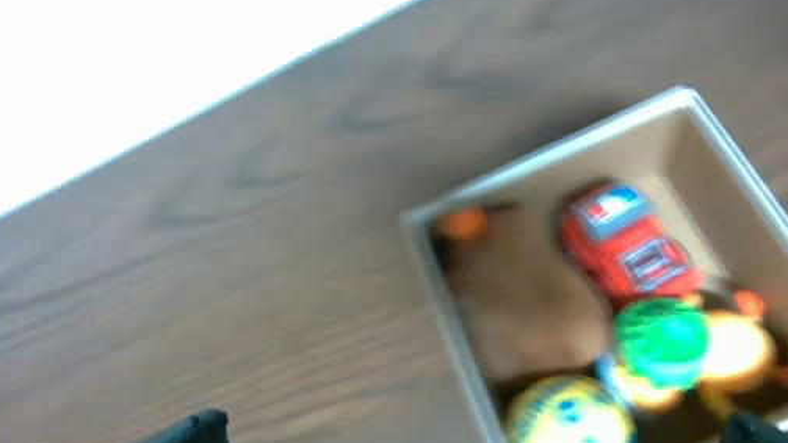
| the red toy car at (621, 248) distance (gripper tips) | 235 mm |
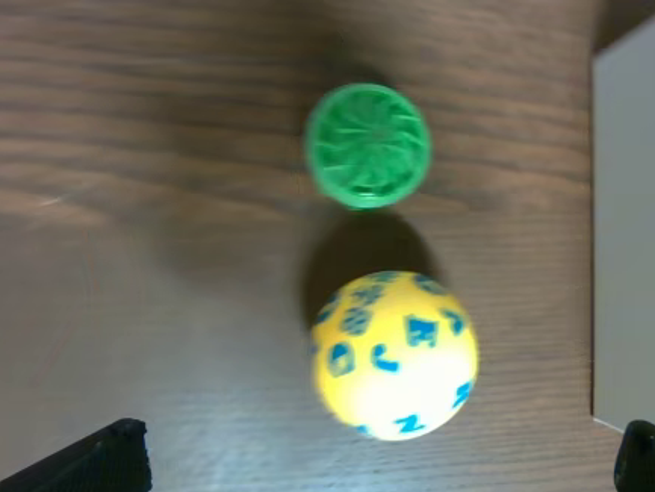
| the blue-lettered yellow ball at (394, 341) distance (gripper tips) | 74 mm |
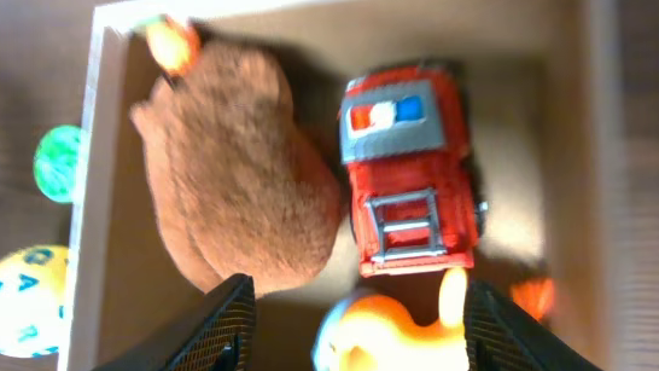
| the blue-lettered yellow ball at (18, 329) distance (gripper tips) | 225 mm |
